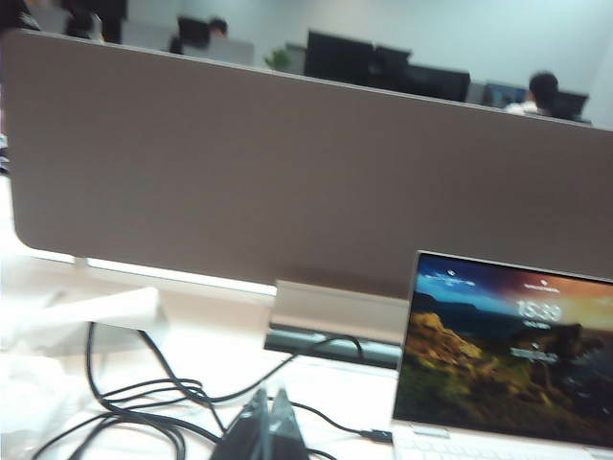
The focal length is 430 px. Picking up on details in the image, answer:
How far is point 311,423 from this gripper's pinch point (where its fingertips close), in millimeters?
425

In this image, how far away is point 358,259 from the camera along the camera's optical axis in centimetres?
66.2

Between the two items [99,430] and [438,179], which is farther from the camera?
[438,179]

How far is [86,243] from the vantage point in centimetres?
67.7

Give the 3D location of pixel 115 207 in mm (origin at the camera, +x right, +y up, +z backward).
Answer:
(-296, 35, -649)

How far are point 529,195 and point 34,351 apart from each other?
0.66m

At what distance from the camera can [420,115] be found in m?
0.57

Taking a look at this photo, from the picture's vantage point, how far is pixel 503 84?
374.0cm

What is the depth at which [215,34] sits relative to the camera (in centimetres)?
384.8

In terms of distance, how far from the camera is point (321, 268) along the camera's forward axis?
672mm

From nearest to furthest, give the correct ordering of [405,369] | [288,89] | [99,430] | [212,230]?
[99,430]
[405,369]
[288,89]
[212,230]

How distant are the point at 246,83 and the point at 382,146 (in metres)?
0.20

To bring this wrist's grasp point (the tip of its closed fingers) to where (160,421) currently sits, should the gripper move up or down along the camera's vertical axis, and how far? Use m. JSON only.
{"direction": "down", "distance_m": 0.156}

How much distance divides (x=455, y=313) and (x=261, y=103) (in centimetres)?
36.1

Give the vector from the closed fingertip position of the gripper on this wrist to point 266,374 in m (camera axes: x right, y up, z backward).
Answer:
(-0.050, -0.139, -0.443)

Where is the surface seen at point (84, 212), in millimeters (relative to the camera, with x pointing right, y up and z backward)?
(-345, 28, -656)

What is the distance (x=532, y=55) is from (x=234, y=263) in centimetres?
384.3

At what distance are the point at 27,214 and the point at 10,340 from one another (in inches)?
9.10

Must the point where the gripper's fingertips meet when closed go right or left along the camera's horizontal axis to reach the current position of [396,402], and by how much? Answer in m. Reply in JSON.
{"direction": "right", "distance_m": 0.101}

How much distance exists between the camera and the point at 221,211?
0.64 meters

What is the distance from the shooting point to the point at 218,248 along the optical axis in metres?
0.67

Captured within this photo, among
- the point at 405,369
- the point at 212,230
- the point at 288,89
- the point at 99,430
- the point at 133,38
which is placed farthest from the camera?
the point at 133,38

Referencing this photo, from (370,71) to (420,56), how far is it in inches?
71.47

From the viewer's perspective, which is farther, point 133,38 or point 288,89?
point 133,38

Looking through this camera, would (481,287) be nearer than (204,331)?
Yes

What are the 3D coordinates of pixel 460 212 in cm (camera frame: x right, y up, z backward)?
(20.9, 2.7, -62.4)

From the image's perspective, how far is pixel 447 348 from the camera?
1.621 feet
